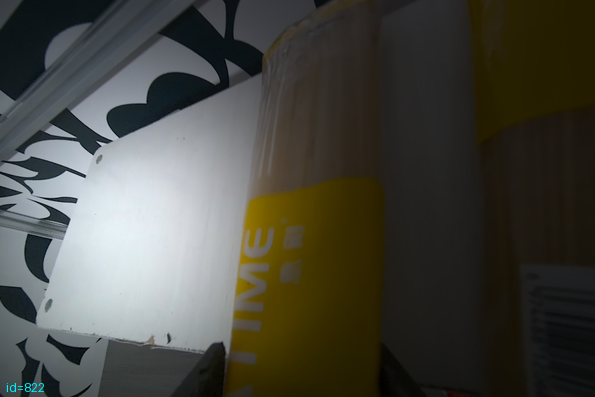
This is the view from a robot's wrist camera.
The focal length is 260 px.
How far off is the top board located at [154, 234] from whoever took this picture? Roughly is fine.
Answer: around 214 mm
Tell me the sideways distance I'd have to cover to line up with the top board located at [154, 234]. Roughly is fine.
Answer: 117 mm left
